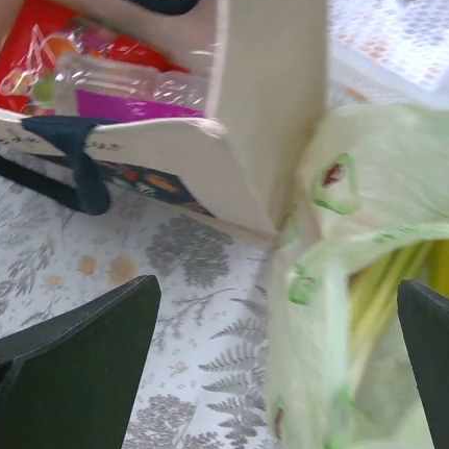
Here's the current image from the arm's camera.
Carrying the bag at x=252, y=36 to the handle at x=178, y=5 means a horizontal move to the left in the frame.
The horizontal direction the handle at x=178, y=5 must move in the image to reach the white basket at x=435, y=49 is right.
